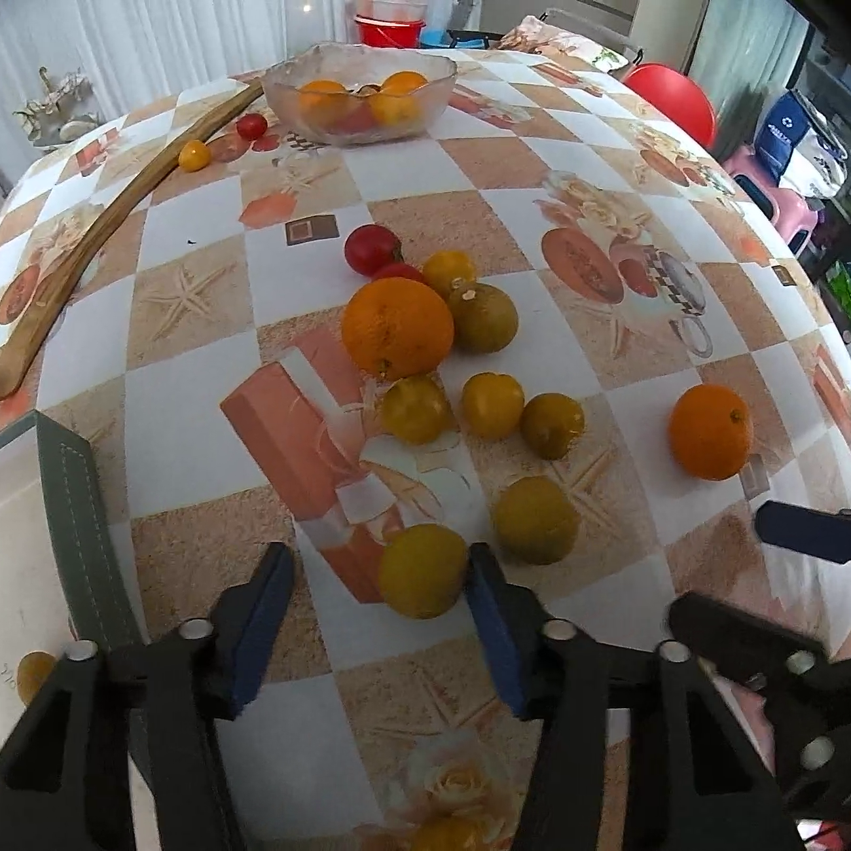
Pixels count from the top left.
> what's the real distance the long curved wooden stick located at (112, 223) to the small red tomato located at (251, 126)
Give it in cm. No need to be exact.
11 centimetres
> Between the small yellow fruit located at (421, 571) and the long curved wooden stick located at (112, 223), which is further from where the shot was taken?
The long curved wooden stick
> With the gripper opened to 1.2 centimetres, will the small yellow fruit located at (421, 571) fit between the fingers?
No
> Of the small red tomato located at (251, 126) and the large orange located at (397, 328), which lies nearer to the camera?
The large orange
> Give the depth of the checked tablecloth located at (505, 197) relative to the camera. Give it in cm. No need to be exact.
19 centimetres
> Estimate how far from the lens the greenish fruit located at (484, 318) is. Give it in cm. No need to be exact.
13 centimetres
